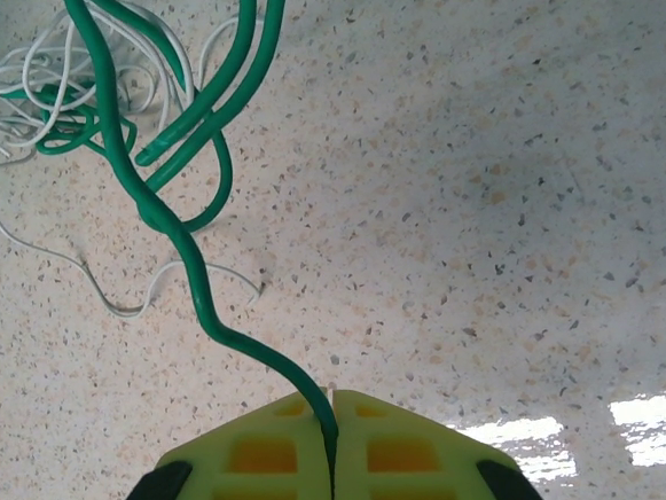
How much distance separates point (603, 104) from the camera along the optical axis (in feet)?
0.427

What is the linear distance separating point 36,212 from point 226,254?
114 mm

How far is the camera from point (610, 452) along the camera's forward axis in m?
0.137

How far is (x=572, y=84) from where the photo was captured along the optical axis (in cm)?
13.2

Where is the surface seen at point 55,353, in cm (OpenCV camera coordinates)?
(-14.0, 5.3, 22.3)

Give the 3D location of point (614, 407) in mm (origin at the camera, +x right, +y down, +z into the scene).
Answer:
(85, 48, 136)

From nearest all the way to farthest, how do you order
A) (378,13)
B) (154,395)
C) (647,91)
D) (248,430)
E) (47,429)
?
(248,430), (647,91), (378,13), (154,395), (47,429)

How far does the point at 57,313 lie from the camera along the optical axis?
8.67 inches

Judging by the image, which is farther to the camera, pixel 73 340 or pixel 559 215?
pixel 73 340

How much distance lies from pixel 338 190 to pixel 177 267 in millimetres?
80

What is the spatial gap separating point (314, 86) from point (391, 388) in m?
0.112

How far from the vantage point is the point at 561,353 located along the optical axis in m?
0.140

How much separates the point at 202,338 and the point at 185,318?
0.012m

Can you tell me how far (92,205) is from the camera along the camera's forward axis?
0.675 ft

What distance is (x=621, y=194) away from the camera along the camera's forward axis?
0.130 m

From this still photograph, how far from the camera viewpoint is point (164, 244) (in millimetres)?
192

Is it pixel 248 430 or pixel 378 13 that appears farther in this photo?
pixel 378 13

